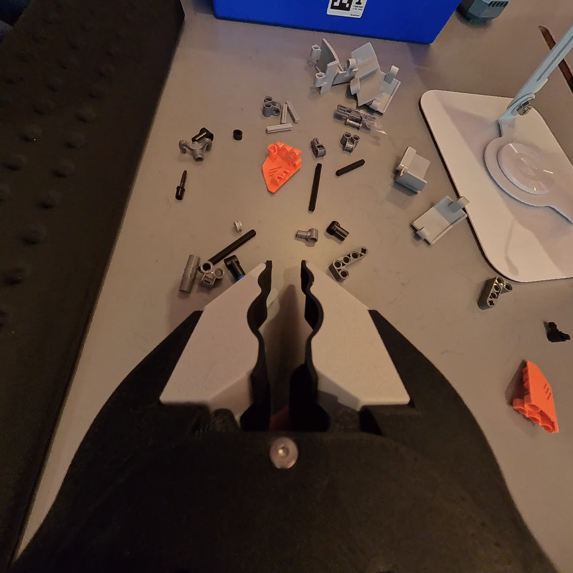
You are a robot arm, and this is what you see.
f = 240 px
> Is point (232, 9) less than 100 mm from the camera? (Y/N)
N
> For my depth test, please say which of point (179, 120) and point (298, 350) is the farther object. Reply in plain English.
Point (179, 120) is farther.
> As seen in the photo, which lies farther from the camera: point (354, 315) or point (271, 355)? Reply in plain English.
Looks like point (271, 355).
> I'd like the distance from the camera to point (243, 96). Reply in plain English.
I'd estimate 215 mm.
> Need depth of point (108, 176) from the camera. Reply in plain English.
Roughly 149 mm.
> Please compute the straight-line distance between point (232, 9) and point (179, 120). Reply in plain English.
About 150 mm, straight-line.
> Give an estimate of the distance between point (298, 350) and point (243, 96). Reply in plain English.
It comes to 225 mm.
